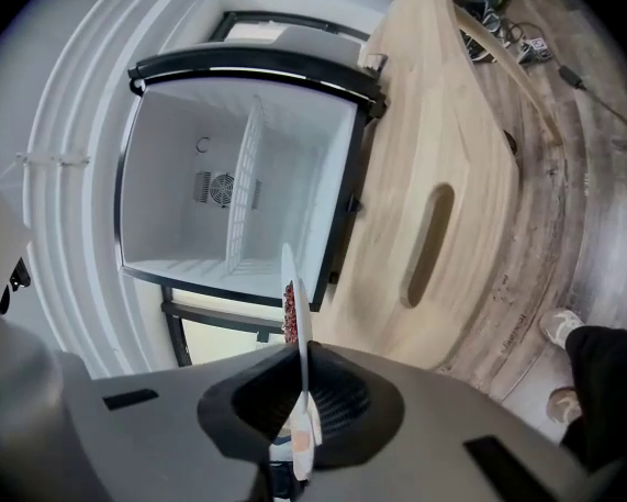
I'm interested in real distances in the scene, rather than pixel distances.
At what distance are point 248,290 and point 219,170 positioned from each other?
0.354m

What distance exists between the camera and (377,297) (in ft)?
0.630

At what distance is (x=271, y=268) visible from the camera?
0.411 meters

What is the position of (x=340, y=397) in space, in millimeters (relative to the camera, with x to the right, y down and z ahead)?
(14, 73, 66)

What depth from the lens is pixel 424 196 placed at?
14.6 cm

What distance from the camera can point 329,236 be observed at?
28.9 cm

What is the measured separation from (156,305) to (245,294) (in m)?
1.353

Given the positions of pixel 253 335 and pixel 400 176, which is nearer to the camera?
pixel 400 176

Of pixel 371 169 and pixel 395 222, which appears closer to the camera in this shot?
pixel 395 222

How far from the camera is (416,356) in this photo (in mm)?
114

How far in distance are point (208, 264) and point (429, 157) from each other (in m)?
0.429

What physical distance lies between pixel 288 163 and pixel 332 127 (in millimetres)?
164

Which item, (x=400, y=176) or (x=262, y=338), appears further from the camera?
(x=262, y=338)

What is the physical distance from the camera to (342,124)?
0.280 metres

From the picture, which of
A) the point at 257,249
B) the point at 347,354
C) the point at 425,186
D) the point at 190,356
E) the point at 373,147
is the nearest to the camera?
the point at 347,354

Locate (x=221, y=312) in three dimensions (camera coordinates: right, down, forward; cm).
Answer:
(-74.4, 49.1, 117.7)

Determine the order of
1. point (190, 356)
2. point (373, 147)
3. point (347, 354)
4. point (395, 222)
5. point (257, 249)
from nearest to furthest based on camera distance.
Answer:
1. point (347, 354)
2. point (395, 222)
3. point (373, 147)
4. point (257, 249)
5. point (190, 356)

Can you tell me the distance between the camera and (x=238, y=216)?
0.322m

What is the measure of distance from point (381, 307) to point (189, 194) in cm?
54.8

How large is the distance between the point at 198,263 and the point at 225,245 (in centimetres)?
13.6

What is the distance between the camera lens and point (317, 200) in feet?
1.254

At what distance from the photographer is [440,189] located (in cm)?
12.7

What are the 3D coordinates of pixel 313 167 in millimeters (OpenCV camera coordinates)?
(1, -237, 445)
